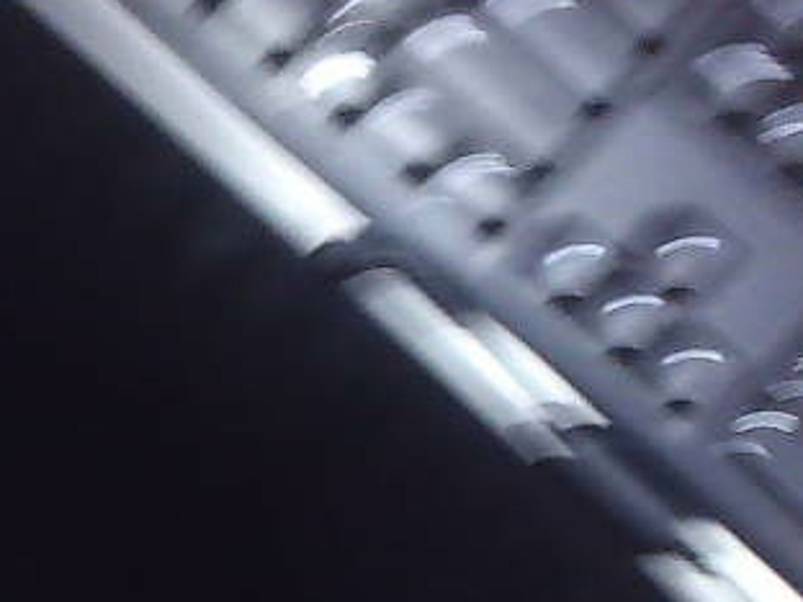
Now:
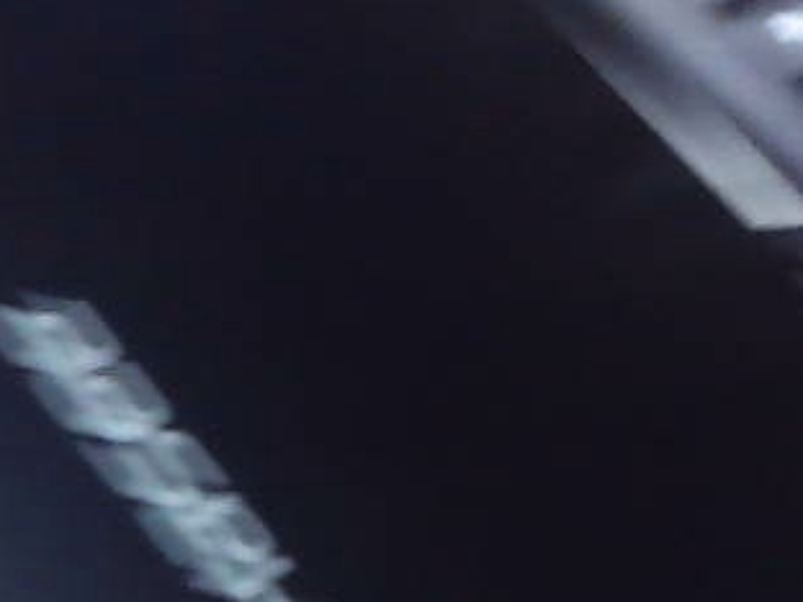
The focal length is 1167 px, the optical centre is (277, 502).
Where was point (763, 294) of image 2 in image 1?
[311, 291]
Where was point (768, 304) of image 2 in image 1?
[316, 299]
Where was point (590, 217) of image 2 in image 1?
[168, 240]
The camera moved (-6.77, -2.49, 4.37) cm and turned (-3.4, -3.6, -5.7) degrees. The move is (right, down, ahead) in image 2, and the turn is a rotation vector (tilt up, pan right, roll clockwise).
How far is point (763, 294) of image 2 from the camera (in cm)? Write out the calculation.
Match in image 1: (311, 291)
Lens distortion: small
Corrected for the turn = (311, 291) rotated by (3.4, 3.6, 5.7) degrees = (410, 226)
Shift in x = 410 - 763 = -353 px
Pixels from centre = 410 - 277 = 133 px
Depth = (focal length × move right - pixels from centre × move ahead) / shift = (1167 × (-6.77) - 133 × 4.37) / (-353) = (-7900.59 - 581.21) / (-353) = -8481.8 / (-353) = 24.0 cm
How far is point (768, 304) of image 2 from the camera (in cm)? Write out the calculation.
Match in image 1: (316, 299)
Lens distortion: small
Corrected for the turn = (316, 299) rotated by (3.4, 3.6, 5.7) degrees = (414, 234)
Shift in x = 414 - 768 = -354 px
Pixels from centre = 414 - 277 = 137 px
Depth = (focal length × move right - pixels from centre × move ahead) / shift = (1167 × (-6.77) - 137 × 4.37) / (-354) = (-7900.59 - 598.69) / (-354) = -8499.28 / (-354) = 24.0 cm
